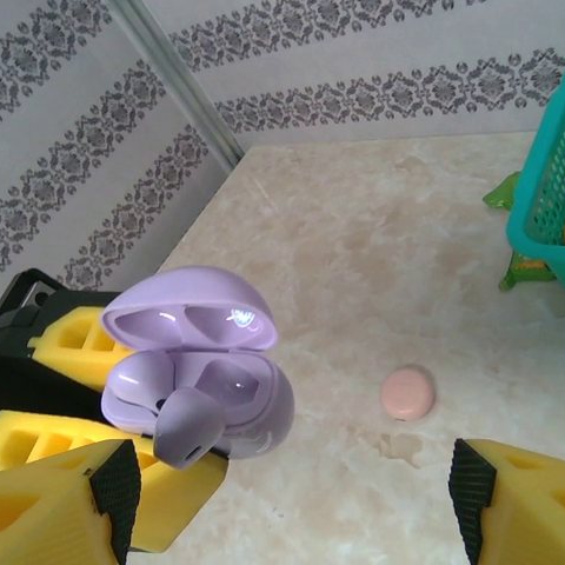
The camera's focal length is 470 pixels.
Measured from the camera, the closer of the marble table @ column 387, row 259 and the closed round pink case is the closed round pink case.
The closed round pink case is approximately five centimetres in width.
